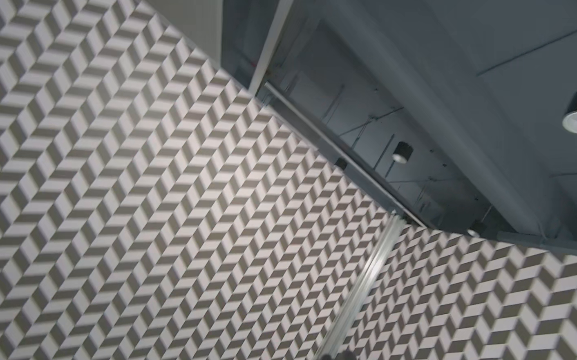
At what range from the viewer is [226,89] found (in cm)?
56.7

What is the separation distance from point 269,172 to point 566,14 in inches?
78.22

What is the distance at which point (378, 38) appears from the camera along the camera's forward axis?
1.964 metres

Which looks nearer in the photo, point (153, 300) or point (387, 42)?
point (153, 300)

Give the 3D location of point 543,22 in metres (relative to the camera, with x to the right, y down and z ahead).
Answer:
(1.512, -0.867, 1.572)

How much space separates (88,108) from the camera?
1.659ft

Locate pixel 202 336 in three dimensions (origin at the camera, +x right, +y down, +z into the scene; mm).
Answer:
(-175, 306, 564)

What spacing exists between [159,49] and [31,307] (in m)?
0.469

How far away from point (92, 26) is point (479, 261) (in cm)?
75.9

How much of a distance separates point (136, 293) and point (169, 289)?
0.057 meters

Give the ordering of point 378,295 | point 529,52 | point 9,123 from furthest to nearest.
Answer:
point 529,52 → point 378,295 → point 9,123

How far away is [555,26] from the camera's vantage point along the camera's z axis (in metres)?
1.541

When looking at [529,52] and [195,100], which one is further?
[529,52]

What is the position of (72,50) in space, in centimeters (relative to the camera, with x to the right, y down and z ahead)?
(-35.0, -19.4, 50.1)

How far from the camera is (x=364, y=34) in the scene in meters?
1.964

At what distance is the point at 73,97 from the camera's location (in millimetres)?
500

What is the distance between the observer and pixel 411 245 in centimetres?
60.7

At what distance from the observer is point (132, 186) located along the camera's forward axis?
525 millimetres

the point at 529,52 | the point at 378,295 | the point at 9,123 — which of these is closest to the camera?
the point at 9,123

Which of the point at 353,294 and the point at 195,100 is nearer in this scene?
the point at 195,100

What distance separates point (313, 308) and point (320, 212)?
0.706 feet

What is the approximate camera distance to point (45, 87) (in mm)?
490

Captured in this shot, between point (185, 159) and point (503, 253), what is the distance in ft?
1.919
